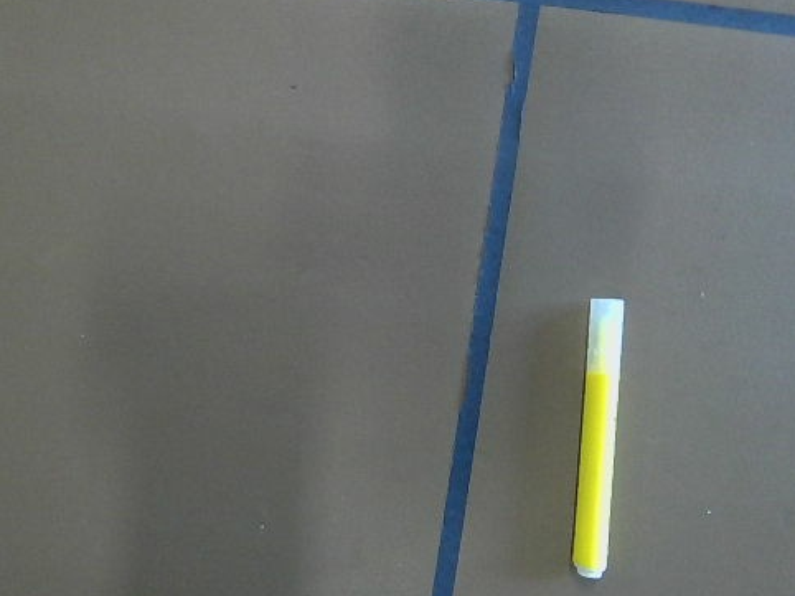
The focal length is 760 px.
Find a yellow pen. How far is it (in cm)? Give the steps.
Position in the image: (607, 312)
Edge pixels: (588, 576), (607, 300)
Size in pixels = √((607 - 588)² + (576 - 300)²) = 277 px
True size ≈ 13.2 cm
Depth = focal length · true size / size in pixels = 760 · 13.2 / 277 = 36.2 cm
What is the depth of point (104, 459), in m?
0.383
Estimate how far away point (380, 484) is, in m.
0.376
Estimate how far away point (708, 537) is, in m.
0.369
